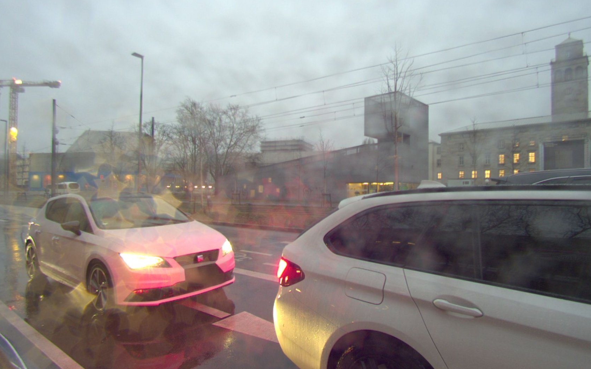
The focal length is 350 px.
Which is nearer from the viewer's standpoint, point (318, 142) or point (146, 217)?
point (146, 217)

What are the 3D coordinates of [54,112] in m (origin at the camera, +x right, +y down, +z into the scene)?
(-23.18, -6.75, 33.70)

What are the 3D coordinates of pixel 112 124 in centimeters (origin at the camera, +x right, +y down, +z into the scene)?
(-1251, -397, 2394)

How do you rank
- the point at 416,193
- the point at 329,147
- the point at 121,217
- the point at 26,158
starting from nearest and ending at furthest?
the point at 416,193 < the point at 121,217 < the point at 329,147 < the point at 26,158

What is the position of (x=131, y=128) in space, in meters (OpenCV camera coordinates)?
(-34.13, -11.35, 73.02)

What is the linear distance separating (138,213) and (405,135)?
4254cm

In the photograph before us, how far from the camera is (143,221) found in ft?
20.1

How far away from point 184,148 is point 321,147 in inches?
1834

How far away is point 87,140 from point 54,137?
10.0 ft

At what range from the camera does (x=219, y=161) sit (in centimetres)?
7490

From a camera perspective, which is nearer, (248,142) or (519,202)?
(519,202)

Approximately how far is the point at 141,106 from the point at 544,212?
20810mm

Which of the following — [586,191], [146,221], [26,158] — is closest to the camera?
[586,191]

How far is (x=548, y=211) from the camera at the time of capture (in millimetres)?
1670

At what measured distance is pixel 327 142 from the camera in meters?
26.1

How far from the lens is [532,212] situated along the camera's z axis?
1725mm

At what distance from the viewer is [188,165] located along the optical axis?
2375 inches

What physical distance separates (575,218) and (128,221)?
5950 millimetres

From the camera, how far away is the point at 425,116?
48.4 m

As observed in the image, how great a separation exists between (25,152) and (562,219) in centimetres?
4552

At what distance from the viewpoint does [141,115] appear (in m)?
19.5

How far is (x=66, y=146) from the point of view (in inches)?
1366

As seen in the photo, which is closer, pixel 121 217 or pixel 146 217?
pixel 146 217
